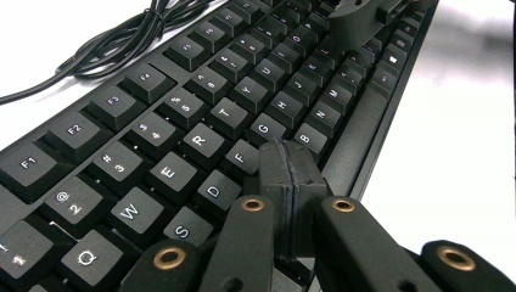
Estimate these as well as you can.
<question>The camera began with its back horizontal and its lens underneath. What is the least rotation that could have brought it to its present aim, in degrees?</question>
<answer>around 33°</answer>
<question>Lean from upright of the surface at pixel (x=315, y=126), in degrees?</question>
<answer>around 86°</answer>
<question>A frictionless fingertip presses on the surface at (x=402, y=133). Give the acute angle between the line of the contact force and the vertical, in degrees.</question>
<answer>around 0°</answer>
